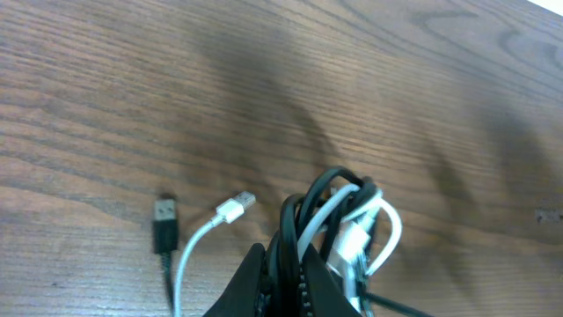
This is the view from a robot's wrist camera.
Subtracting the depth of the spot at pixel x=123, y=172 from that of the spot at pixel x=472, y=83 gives 13.8 cm.
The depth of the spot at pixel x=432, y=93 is 29.8 cm.
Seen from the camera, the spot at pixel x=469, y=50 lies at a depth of 33.6 cm.
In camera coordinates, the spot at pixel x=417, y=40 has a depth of 30.9 cm.
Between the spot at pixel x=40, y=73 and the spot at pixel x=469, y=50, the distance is 41.5 cm.
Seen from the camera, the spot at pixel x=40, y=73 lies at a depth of 18.3 cm.
